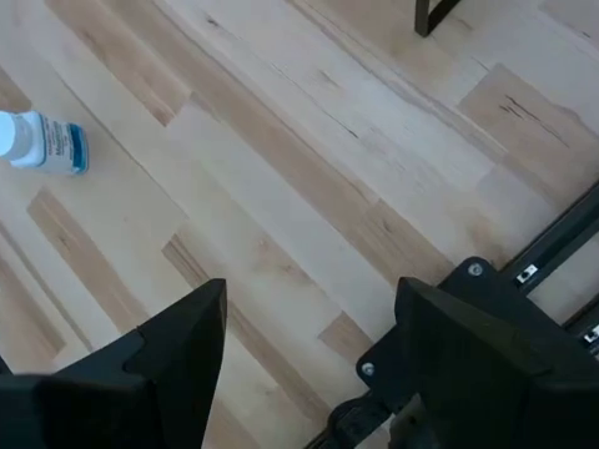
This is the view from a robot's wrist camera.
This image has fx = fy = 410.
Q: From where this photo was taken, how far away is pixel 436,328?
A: 3.3 in
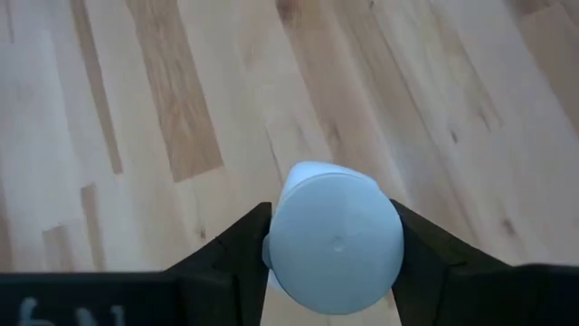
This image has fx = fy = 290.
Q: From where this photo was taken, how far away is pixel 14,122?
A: 11.1 in
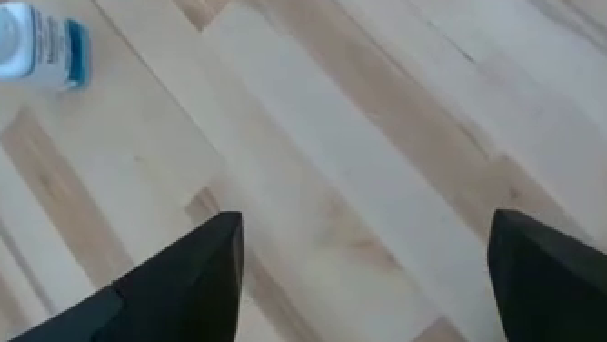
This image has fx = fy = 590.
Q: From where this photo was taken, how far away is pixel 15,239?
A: 17.6 in
